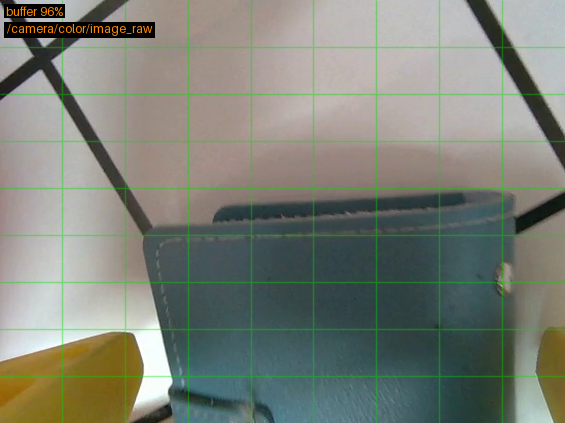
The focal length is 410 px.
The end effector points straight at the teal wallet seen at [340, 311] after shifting 0.000 m right and 0.015 m up.
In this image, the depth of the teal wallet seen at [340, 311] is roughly 0.083 m.
